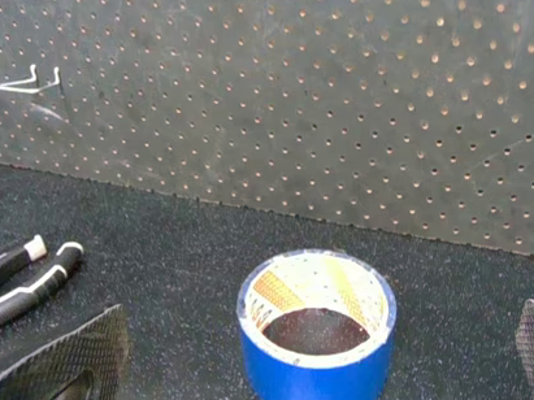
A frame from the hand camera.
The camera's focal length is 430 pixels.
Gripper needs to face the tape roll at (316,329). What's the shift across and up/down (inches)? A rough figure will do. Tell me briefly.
Approximately 0 inches left and 6 inches down.
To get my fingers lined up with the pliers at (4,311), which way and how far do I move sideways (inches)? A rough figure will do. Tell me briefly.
Estimate: 9 inches left.
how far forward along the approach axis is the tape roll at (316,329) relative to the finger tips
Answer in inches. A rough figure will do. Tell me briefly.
The tape roll at (316,329) is 5 inches ahead.
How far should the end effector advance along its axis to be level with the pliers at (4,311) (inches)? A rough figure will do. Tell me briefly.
5 inches more.
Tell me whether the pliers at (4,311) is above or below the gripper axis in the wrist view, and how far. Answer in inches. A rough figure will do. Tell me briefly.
6 inches down relative to the gripper axis.
